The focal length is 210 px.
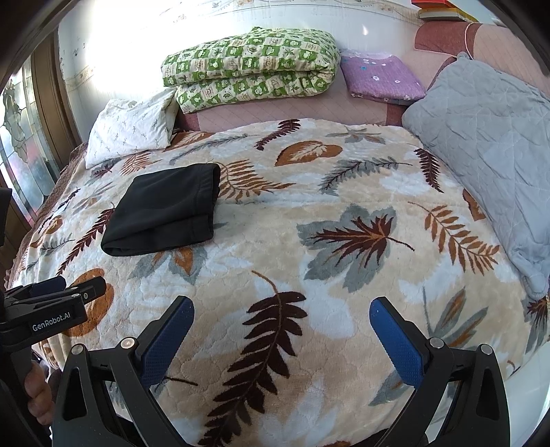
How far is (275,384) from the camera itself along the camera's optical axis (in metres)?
0.152

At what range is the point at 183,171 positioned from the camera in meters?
0.273

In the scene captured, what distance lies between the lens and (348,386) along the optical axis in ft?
0.472

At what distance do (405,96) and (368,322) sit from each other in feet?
2.161

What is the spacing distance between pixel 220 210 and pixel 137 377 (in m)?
0.290

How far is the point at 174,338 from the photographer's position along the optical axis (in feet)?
0.276

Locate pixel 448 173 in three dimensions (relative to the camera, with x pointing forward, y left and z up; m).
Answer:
(0.374, -0.406, 0.153)

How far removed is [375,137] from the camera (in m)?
0.505

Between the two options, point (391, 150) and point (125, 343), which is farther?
point (391, 150)

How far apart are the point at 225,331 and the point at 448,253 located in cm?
29.2

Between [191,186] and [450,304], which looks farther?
[191,186]

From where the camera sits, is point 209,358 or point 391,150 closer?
point 209,358

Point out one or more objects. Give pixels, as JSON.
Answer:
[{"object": "grey pillow", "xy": [487, 144]}]

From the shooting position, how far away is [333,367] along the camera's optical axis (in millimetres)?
158

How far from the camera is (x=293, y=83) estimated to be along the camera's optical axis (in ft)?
1.565

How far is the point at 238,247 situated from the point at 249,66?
18.60 inches

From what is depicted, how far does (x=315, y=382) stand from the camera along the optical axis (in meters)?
0.151

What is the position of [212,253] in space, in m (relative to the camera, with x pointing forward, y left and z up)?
(0.260, 0.086, -0.022)
